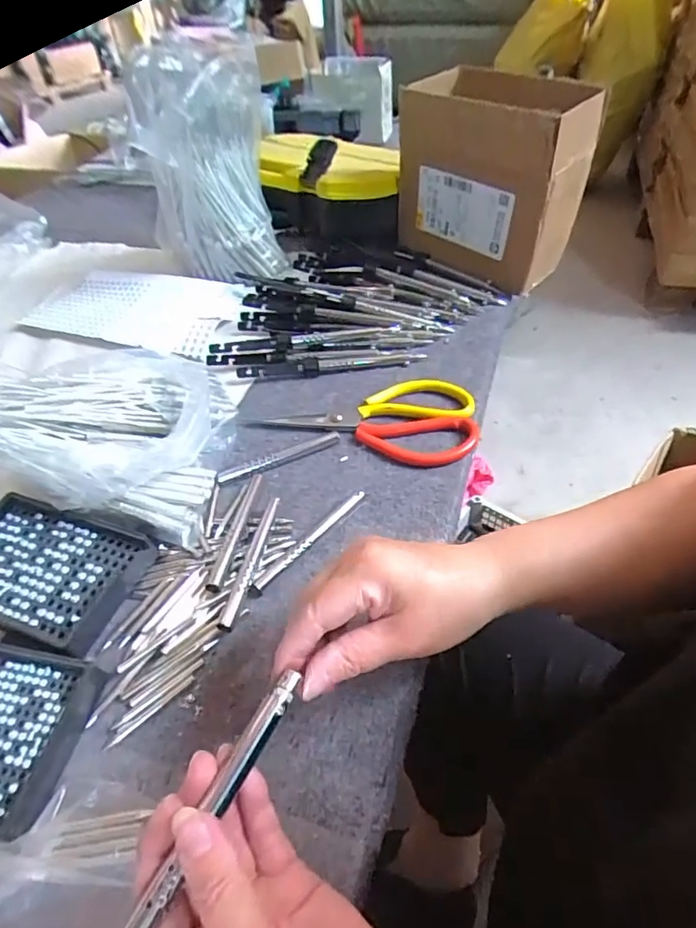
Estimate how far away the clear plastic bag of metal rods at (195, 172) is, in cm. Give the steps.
Edges: (184, 35), (222, 282)
Physical span ≈ 30.0 cm
Span in pixels = √((222 - 184)² + (282 - 35)²) = 250 px
Focal length ≈ 510 px
Depth = focal length · physical span / span in pixels = 510 · 30.0 / 250 = 61.2 cm
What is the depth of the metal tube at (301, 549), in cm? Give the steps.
Edges: (251, 592), (363, 491)
Physical span ≈ 11.4 cm
Span in pixels = √((363 - 251)² + (592 - 491)²) = 151 px
Depth = focal length · physical span / span in pixels = 510 · 11.4 / 151 = 38.5 cm
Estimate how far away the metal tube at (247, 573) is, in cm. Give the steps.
Edges: (278, 498), (222, 631)
Physical span ≈ 10.6 cm
Span in pixels = √((278 - 222)² + (631 - 498)²) = 144 px
Depth = focal length · physical span / span in pixels = 510 · 10.6 / 144 = 37.5 cm
